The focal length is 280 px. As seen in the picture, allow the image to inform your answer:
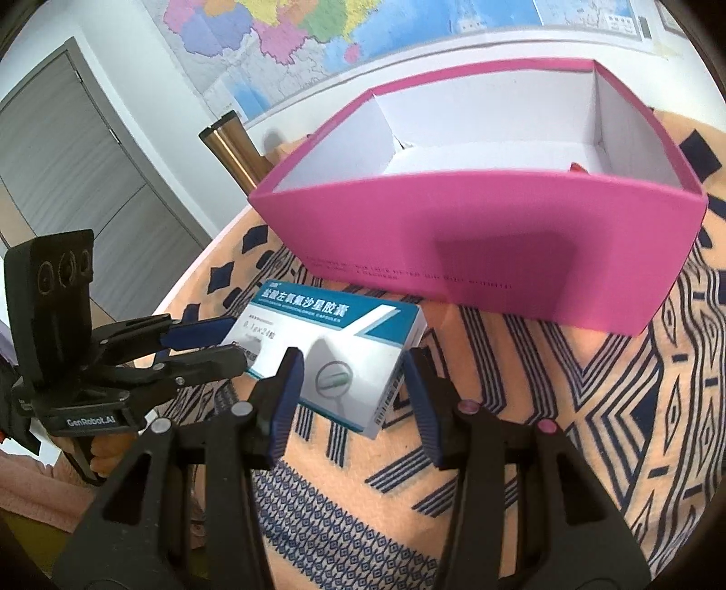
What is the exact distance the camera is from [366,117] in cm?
30.5

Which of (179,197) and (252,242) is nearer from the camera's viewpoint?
(252,242)

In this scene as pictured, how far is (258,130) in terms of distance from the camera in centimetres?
57.2

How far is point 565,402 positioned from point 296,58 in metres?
0.558

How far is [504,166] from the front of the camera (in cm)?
24.4

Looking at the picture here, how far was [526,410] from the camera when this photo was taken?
117mm

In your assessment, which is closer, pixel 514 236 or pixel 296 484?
pixel 514 236

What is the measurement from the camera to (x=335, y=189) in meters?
0.148

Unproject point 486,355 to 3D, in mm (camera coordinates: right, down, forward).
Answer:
(80, 42, 150)

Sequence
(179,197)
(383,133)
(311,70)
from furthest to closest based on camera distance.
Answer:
(179,197)
(311,70)
(383,133)

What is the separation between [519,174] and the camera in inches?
3.32

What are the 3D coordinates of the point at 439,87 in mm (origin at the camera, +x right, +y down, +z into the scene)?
(101, -230, 256)

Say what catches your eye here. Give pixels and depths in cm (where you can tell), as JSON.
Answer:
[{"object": "medicine box", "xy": [335, 346], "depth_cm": 13.2}, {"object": "grey door", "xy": [68, 158]}, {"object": "pink box", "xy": [498, 236], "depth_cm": 11.6}]

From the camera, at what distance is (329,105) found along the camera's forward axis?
1.383 feet

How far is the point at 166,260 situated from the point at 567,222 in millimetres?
1527

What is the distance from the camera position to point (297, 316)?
15.4 centimetres

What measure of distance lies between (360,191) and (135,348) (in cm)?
18.5

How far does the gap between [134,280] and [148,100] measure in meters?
0.848
